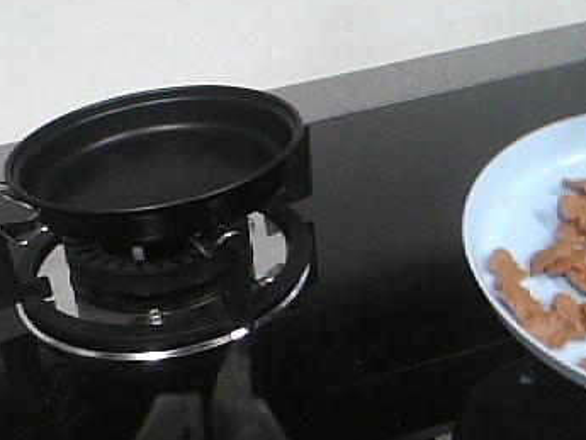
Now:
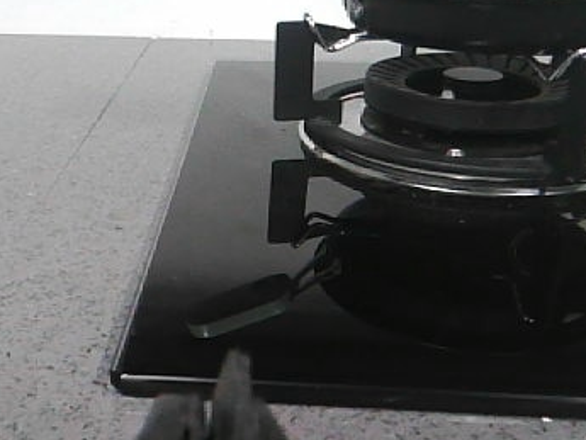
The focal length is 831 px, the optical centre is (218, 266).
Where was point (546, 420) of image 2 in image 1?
out of view
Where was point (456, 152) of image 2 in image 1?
[154, 313]
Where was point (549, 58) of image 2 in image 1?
[205, 229]
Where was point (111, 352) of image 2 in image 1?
out of view
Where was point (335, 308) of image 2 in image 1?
out of view
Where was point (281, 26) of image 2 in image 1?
out of view
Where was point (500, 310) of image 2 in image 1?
out of view
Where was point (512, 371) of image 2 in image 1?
out of view
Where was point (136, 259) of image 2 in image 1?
out of view
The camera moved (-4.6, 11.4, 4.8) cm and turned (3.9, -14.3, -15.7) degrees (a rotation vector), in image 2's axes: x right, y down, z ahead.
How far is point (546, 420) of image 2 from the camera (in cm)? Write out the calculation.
In image 1: out of view, so can't triangulate
Depth by eye ≈ 23.7 cm
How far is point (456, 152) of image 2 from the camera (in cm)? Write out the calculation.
In image 1: (154, 313)
Lens distortion: small
With the camera's turn undone = (154, 313) rotated by (-3.9, 14.3, 15.7) degrees = (342, 380)
Shift in y = 380 - 152 = 228 px
Pixels from centre = 380 - 266 = 114 px
Depth = (focal length · move down - pixels from centre · move ahead) / shift = (831 · 11.4 - 114 · 4.8) / 228 = (9473.4 - 547.2) / 228 = 8926.2 / 228 = 39.2 cm
